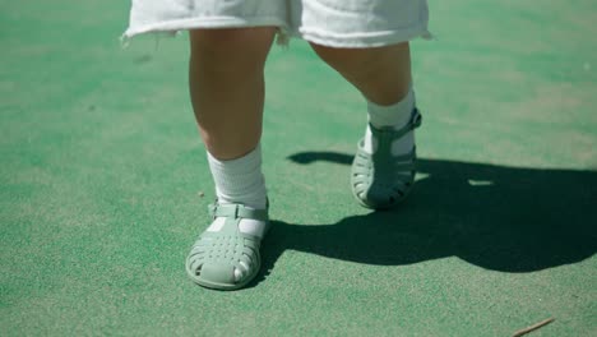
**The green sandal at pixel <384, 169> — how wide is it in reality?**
63 millimetres

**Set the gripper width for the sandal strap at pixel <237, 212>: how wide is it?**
13 millimetres

